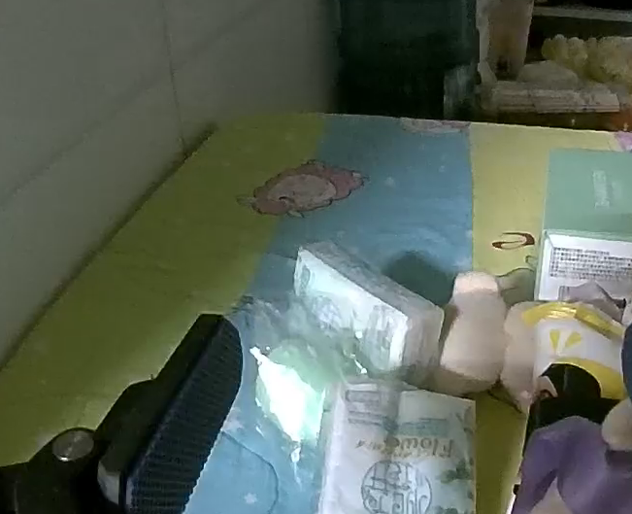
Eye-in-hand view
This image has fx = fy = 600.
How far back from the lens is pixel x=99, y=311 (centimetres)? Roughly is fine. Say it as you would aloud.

Thirty-four centimetres

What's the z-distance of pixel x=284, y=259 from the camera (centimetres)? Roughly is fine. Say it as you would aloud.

Thirty-seven centimetres

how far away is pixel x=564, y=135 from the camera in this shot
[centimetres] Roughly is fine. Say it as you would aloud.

Forty-seven centimetres

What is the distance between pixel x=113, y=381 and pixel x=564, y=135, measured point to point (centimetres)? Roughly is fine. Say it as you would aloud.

Forty centimetres

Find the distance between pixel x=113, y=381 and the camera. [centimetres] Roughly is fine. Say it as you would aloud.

Twenty-nine centimetres

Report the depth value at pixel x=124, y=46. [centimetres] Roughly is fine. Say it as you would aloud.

Forty-one centimetres

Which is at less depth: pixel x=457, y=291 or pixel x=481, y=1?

Pixel x=457, y=291

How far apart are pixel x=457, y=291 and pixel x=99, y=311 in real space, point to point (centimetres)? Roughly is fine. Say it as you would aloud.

Twenty-one centimetres

